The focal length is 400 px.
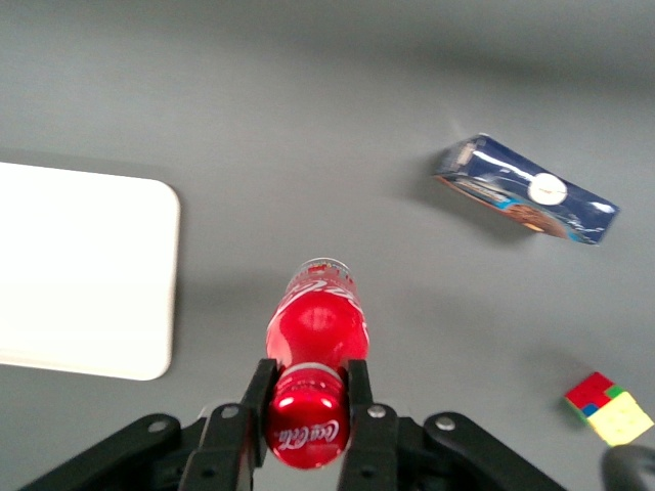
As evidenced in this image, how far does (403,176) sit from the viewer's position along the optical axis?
0.494 meters

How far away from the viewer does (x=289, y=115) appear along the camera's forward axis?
0.486 metres

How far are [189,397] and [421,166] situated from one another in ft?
1.429

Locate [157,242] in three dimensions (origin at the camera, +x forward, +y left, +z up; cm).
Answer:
(50.7, 22.6, 0.4)

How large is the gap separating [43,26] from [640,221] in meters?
0.780

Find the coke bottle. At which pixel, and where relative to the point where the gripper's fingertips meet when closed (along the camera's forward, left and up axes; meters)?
[316,325], offset (0.022, -0.003, 0.017)

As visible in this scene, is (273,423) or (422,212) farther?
(422,212)

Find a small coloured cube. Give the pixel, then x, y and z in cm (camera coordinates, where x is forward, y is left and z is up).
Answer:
(607, 406), at (47.5, -33.5, -19.6)

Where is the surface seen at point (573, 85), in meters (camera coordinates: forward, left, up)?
(0.476, -0.294, 0.196)

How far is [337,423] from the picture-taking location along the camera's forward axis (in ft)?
0.411

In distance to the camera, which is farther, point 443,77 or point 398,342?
point 398,342

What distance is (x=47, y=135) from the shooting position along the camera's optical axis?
19.43 inches

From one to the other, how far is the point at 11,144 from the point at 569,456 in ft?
2.781

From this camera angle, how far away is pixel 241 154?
49.3 cm

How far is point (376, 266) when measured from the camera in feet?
1.671

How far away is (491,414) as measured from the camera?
53.3 centimetres

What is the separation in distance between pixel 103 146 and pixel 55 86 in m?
0.092

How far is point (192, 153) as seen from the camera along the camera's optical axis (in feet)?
1.620

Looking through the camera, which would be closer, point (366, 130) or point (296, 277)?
point (296, 277)
